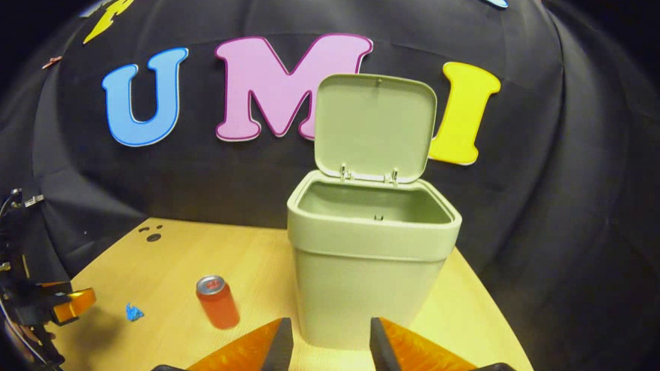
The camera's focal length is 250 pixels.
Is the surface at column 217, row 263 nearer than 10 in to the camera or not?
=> no
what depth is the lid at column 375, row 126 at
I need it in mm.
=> 373 mm
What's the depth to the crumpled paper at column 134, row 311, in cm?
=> 31.6 cm
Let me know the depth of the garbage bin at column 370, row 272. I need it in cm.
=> 23.0 cm
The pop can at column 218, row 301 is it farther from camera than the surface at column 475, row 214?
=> no
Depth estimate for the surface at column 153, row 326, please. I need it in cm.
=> 29.6 cm
